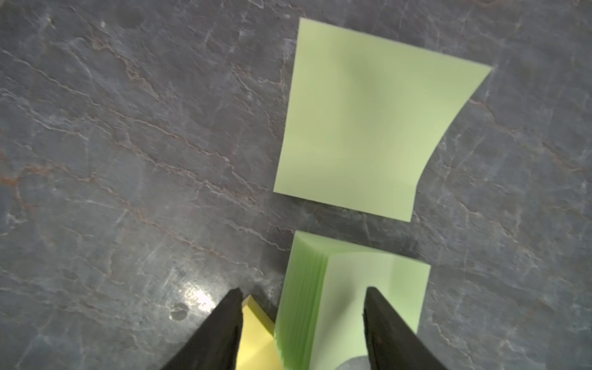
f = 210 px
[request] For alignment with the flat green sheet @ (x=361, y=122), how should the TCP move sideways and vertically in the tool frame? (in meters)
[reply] Shift 0.032 m right and 0.065 m up.
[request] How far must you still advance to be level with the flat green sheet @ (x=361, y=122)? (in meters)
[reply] 0.046 m or so.
